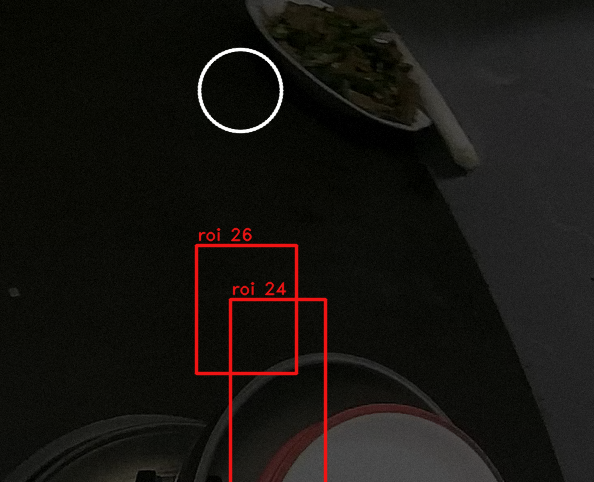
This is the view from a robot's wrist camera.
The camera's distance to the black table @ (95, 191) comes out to 321 mm.
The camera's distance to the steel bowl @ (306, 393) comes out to 180 mm.
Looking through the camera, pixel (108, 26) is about 435 mm away.
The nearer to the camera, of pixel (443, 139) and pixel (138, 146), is pixel (138, 146).
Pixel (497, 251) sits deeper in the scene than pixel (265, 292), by 172 mm.
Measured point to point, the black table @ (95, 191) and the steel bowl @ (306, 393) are 195 mm apart.
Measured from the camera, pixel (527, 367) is 476 mm away.
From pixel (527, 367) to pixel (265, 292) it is 258 mm.
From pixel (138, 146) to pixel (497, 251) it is 321 mm.
